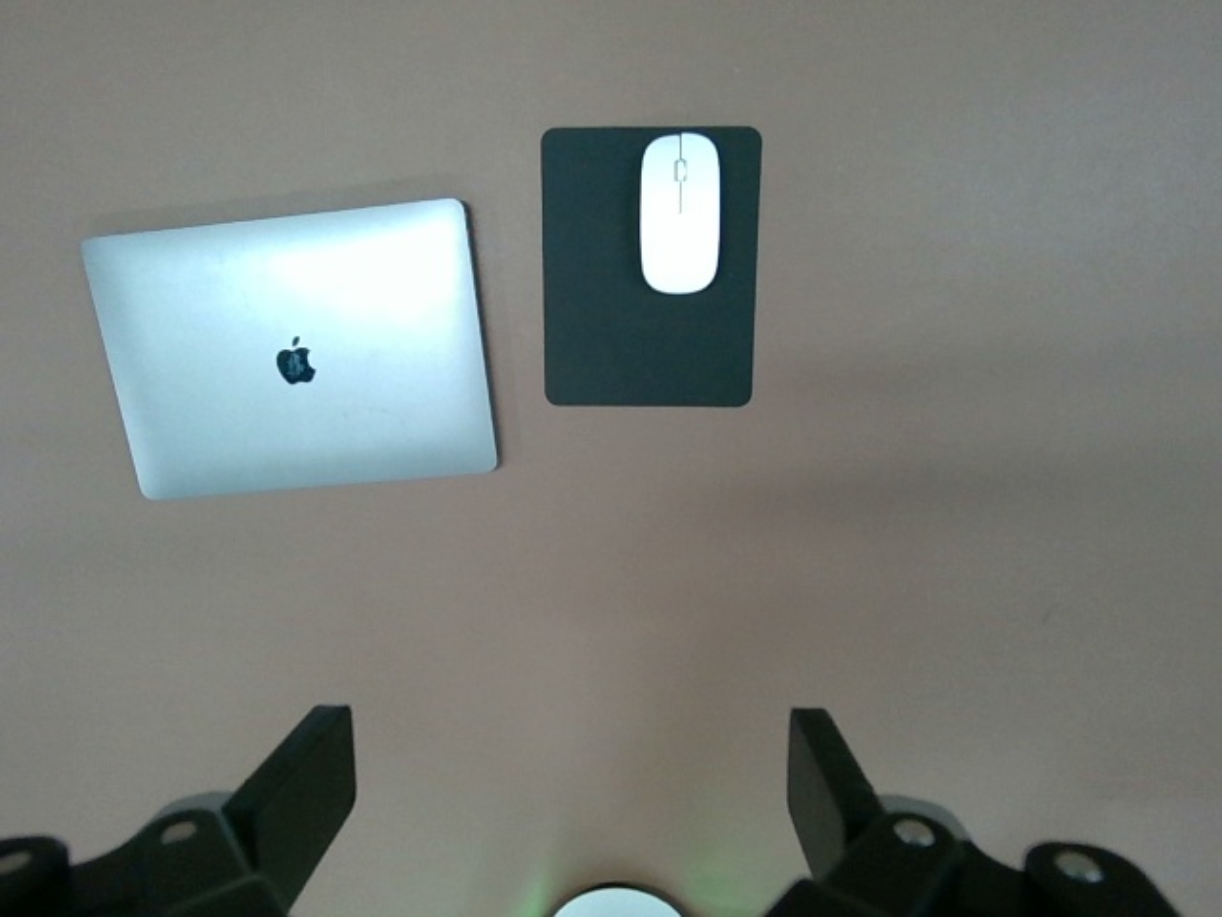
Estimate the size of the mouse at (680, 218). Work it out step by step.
Physical span ≈ 11.2 cm
Endpoints: (680, 134), (680, 293)
Apparent span = 293 - 134 = 159 px
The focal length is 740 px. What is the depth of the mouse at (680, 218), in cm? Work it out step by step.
Depth = focal length × physical span / apparent span = 740 × 11.2 / 159 = 52.1 cm
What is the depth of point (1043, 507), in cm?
60.5
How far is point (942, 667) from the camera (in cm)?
64.0
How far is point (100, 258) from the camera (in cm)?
57.9
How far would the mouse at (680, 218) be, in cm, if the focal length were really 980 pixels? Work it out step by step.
Depth = focal length × physical span / apparent span = 980 × 11.2 / 159 = 69.0 cm
